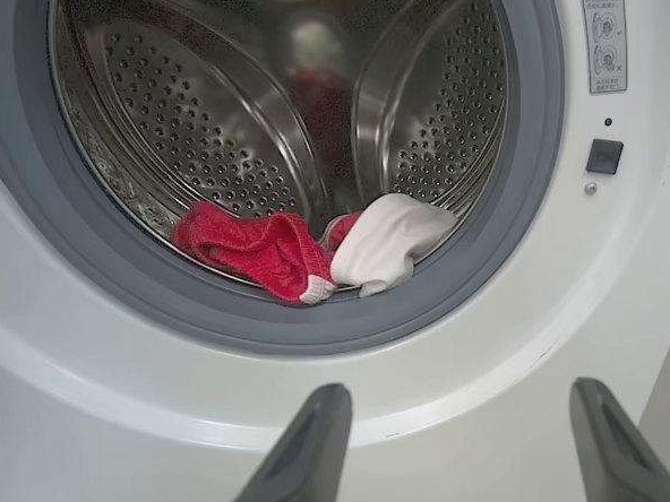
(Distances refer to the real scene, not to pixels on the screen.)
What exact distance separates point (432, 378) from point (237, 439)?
15.9cm

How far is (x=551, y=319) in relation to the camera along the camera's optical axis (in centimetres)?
39.4

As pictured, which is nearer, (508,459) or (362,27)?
(508,459)

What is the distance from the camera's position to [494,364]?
416 mm

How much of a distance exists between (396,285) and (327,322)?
59mm

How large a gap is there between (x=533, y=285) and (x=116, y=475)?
1.117ft

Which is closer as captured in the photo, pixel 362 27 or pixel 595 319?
pixel 595 319

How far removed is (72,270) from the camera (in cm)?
39.3

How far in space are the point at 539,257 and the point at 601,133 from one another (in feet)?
0.30

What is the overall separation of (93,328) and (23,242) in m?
0.07

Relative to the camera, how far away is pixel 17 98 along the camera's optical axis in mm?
347

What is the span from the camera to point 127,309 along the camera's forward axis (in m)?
0.41

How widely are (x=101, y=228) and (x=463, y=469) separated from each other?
1.070ft

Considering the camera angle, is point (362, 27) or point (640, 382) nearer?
point (640, 382)

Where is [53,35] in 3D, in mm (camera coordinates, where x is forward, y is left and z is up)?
(362, 149, 115)

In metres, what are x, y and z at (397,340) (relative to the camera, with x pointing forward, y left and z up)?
(0.424, -0.047, -0.069)

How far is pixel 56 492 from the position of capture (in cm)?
44.4

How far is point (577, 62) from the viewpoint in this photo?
0.32 meters

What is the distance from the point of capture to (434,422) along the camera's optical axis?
429 mm

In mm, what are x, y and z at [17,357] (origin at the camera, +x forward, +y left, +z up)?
(407, 202, -72)

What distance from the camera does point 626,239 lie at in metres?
0.35
